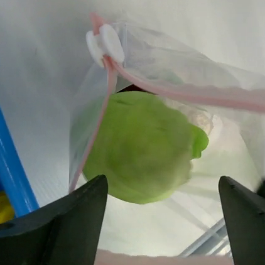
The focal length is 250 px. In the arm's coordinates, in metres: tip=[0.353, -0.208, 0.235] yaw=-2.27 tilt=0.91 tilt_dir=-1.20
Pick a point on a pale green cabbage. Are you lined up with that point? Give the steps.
Pale green cabbage: pixel (139, 147)
Spot straight below the gripper: (143, 173)
Gap right in the image ≈ -0.002 m
Gap up in the image ≈ 0.018 m
Image right, in the arm's axes = (cos(yaw), sin(yaw)) = (cos(-2.27), sin(-2.27)) = (-0.644, -0.765)
Image up, in the arm's axes = (-sin(yaw), cos(yaw)) = (0.765, -0.644)
Move = gap right * image right + gap up * image up = -0.002 * (-0.644, -0.765) + 0.018 * (0.765, -0.644) = (0.015, -0.010) m
Goal = tip + move = (0.353, -0.208) + (0.015, -0.010) = (0.368, -0.218) m
Length of the move = sqrt(0.015^2 + (-0.010)^2) = 0.018 m
Lined up (within 0.02 m)? 0.018 < 0.02, so yes
